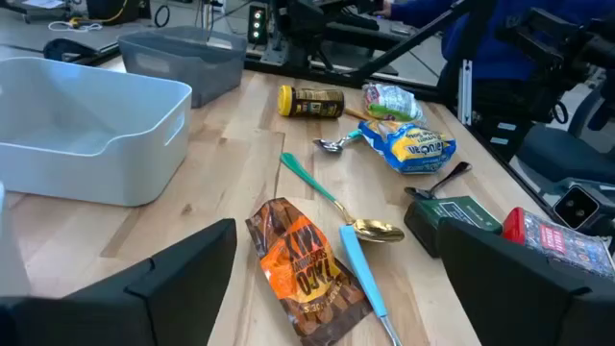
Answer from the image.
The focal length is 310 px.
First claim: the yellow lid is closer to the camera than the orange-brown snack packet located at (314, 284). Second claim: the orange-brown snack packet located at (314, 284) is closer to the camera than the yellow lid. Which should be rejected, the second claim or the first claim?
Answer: the first claim
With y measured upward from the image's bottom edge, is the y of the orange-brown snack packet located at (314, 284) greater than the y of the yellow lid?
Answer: no
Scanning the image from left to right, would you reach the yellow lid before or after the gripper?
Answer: before
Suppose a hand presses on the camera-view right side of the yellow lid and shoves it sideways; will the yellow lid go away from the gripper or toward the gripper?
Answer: away from the gripper
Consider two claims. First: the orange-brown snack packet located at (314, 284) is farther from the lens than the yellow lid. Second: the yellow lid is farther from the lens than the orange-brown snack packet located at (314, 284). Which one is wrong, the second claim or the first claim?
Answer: the first claim
